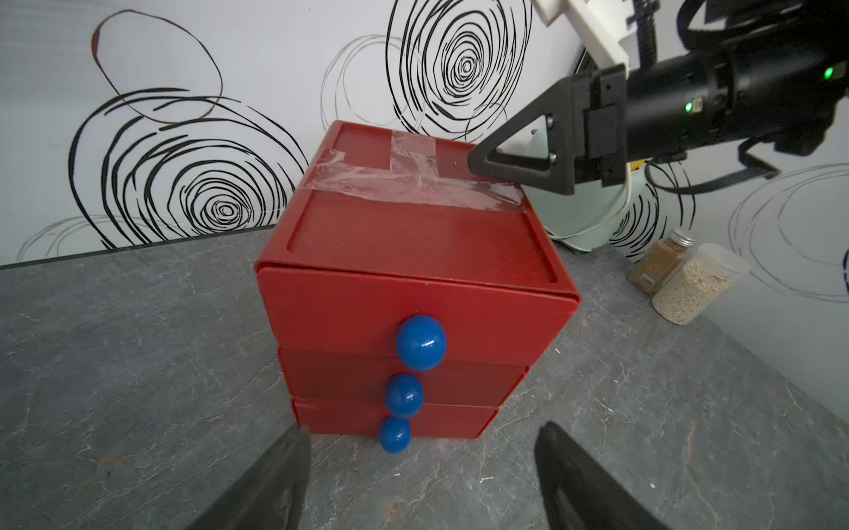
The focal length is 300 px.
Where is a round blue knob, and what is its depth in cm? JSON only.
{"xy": [420, 341], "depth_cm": 16.8}
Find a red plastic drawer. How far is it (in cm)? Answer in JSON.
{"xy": [331, 416], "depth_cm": 27.6}
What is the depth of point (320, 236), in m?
0.177
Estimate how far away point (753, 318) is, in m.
0.527
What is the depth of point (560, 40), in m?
0.643
